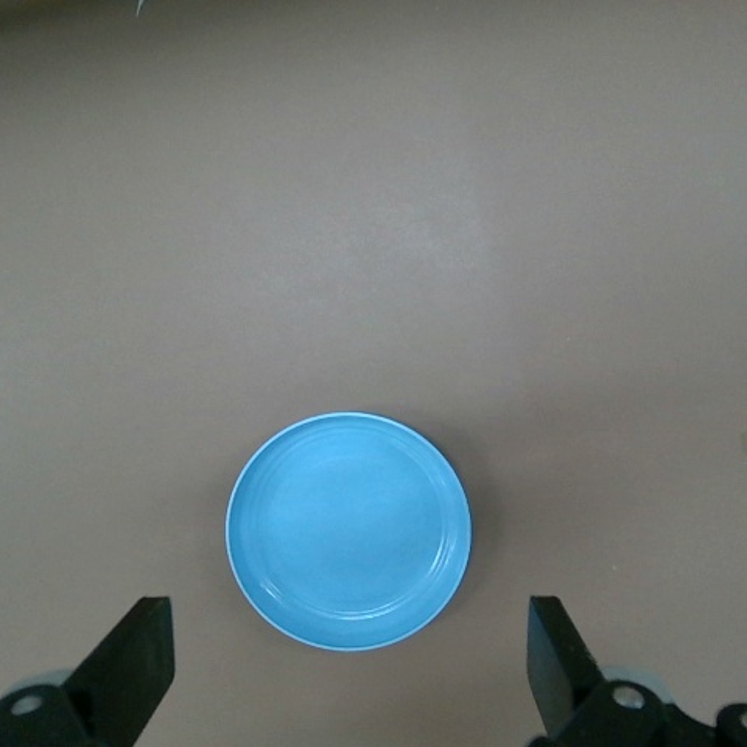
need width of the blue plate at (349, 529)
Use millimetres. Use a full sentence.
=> In reality, the blue plate at (349, 529) is 199 mm wide.
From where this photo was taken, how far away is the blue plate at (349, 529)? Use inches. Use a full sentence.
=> Measured from the camera, the blue plate at (349, 529) is 19.9 in away.
